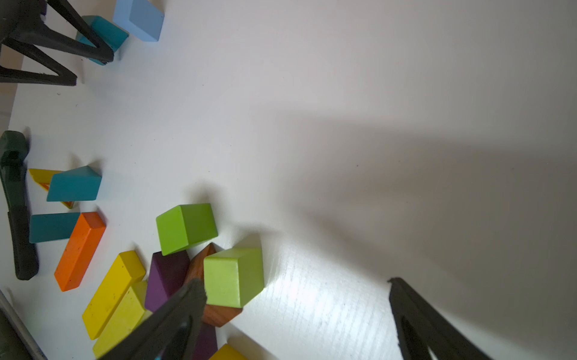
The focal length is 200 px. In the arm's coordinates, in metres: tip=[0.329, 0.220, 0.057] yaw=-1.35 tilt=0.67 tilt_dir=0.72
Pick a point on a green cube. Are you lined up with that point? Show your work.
Green cube: pixel (187, 225)
Going straight down, the gripper lands at: (317, 262)
Error right in the picture ≈ -0.093 m
Error up in the picture ≈ 0.023 m
Picture right, in the arm's axes = (cos(yaw), sin(yaw)) = (cos(-1.35), sin(-1.35)) = (0.219, -0.976)
Picture up, in the arm's axes = (-sin(yaw), cos(yaw)) = (0.976, 0.219)
Move = error right × picture right + error up × picture up = -0.093 × (0.219, -0.976) + 0.023 × (0.976, 0.219) = (0.002, 0.096) m
Goal = tip + move = (0.329, 0.220) + (0.002, 0.096) = (0.331, 0.316) m
Length of the move = √(0.002² + 0.096²) = 0.096 m
Lined up (within 0.02 m)? 0.096 ≥ 0.02, so no
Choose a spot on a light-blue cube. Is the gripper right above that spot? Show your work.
Light-blue cube: pixel (139, 16)
Going straight down, the gripper lands at: (317, 262)
Error right in the picture ≈ -0.175 m
Error up in the picture ≈ 0.214 m
Picture right, in the arm's axes = (cos(yaw), sin(yaw)) = (cos(-1.35), sin(-1.35)) = (0.219, -0.976)
Picture up, in the arm's axes = (-sin(yaw), cos(yaw)) = (0.976, 0.219)
Move = error right × picture right + error up × picture up = -0.175 × (0.219, -0.976) + 0.214 × (0.976, 0.219) = (0.171, 0.218) m
Goal = tip + move = (0.329, 0.220) + (0.171, 0.218) = (0.500, 0.438) m
Length of the move = √(0.171² + 0.218²) = 0.277 m
Lined up (within 0.02 m)? 0.277 ≥ 0.02, so no
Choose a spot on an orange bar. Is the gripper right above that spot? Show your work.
Orange bar: pixel (89, 229)
Going straight down, the gripper lands at: (317, 262)
Error right in the picture ≈ -0.254 m
Error up in the picture ≈ 0.011 m
Picture right, in the arm's axes = (cos(yaw), sin(yaw)) = (cos(-1.35), sin(-1.35)) = (0.219, -0.976)
Picture up, in the arm's axes = (-sin(yaw), cos(yaw)) = (0.976, 0.219)
Move = error right × picture right + error up × picture up = -0.254 × (0.219, -0.976) + 0.011 × (0.976, 0.219) = (-0.045, 0.250) m
Goal = tip + move = (0.329, 0.220) + (-0.045, 0.250) = (0.284, 0.470) m
Length of the move = √((-0.045)² + 0.250²) = 0.254 m
Lined up (within 0.02 m)? 0.254 ≥ 0.02, so no
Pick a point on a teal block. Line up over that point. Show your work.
Teal block: pixel (51, 226)
Going straight down, the gripper lands at: (317, 262)
Error right in the picture ≈ -0.308 m
Error up in the picture ≈ 0.012 m
Picture right, in the arm's axes = (cos(yaw), sin(yaw)) = (cos(-1.35), sin(-1.35)) = (0.219, -0.976)
Picture up, in the arm's axes = (-sin(yaw), cos(yaw)) = (0.976, 0.219)
Move = error right × picture right + error up × picture up = -0.308 × (0.219, -0.976) + 0.012 × (0.976, 0.219) = (-0.056, 0.303) m
Goal = tip + move = (0.329, 0.220) + (-0.056, 0.303) = (0.273, 0.523) m
Length of the move = √((-0.056)² + 0.303²) = 0.308 m
Lined up before the move (within 0.02 m)? 0.308 ≥ 0.02, so no
